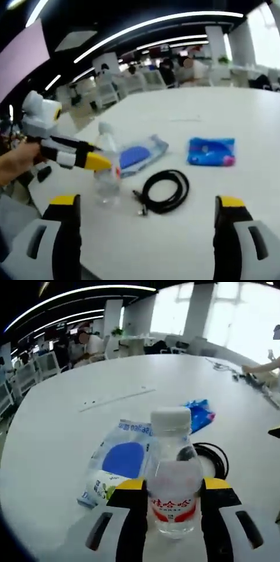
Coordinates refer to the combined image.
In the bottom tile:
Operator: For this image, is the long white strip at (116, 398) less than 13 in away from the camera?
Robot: no
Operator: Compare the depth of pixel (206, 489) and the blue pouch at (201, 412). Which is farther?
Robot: the blue pouch at (201, 412)
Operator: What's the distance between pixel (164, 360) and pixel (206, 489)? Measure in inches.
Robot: 36.4 in
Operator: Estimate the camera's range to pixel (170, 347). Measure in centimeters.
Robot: 214.3 cm
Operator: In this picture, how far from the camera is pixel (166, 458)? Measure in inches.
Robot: 3.5 in
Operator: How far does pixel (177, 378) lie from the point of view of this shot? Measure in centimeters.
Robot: 56.1 cm
